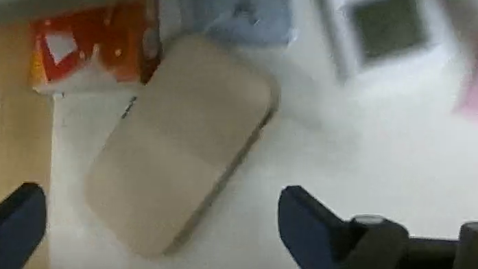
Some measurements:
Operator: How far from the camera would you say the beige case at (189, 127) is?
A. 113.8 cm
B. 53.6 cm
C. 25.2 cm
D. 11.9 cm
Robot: C
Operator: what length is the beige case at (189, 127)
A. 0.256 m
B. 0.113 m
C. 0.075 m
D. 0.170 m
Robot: B
